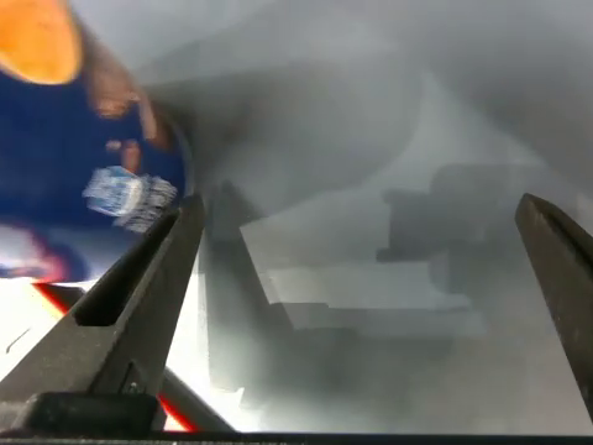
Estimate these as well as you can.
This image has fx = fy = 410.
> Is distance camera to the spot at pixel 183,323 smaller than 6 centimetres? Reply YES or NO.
NO
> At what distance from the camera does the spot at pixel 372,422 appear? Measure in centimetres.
12.9
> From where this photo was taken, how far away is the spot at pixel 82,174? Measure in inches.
3.9
